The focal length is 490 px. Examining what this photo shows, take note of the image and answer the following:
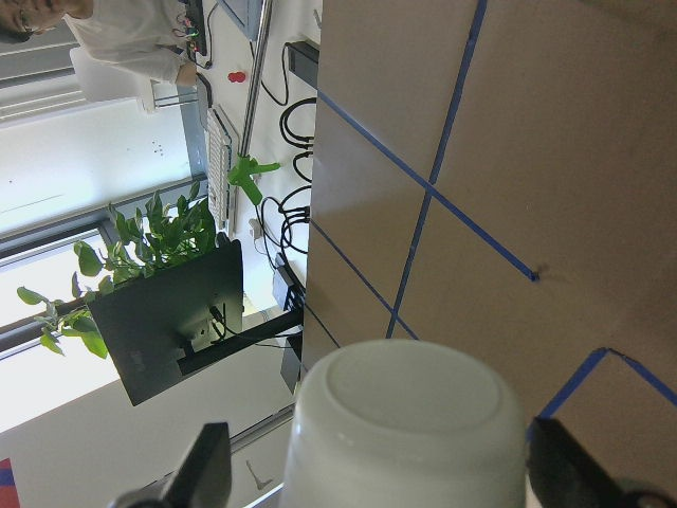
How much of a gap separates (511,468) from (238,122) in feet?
3.743

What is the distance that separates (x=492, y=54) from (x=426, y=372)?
14.88 inches

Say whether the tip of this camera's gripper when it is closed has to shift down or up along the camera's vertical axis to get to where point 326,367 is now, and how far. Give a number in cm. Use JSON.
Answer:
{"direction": "up", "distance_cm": 2.9}

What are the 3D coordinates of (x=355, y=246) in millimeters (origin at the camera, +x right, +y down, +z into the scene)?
(18, -8, 761)

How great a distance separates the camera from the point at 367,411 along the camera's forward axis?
0.377 feet

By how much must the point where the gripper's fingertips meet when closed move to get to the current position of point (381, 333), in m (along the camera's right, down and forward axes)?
(0.050, 0.076, 0.645)

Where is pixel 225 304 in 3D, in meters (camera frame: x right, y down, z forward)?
(-0.279, 0.125, 1.151)

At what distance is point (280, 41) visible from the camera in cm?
84.6

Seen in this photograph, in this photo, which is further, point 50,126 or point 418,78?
point 50,126

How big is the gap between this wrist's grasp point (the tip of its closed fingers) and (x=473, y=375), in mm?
52

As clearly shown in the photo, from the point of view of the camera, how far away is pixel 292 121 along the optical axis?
0.865 m

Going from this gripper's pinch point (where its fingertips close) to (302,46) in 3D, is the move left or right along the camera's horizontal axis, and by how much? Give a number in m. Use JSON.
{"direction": "left", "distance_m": 0.078}

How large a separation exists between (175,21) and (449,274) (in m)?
1.198

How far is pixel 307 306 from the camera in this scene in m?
1.038

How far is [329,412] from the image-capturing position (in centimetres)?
11.7

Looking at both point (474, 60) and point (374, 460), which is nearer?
point (374, 460)

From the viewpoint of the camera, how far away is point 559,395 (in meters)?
0.515

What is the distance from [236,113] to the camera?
3.769 feet

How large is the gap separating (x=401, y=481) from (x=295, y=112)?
2.640 feet

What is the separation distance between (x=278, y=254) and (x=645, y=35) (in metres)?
1.008

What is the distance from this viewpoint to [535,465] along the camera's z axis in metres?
0.141

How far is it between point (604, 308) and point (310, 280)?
62.3 centimetres

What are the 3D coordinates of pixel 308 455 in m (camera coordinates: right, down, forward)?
(-0.009, 0.051, 0.121)

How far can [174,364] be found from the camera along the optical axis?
118.9cm

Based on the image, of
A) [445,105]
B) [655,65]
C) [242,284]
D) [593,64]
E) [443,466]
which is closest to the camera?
[443,466]

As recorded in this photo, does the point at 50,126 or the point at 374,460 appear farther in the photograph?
the point at 50,126

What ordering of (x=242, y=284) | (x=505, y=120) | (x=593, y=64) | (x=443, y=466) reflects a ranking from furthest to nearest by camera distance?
1. (x=242, y=284)
2. (x=505, y=120)
3. (x=593, y=64)
4. (x=443, y=466)
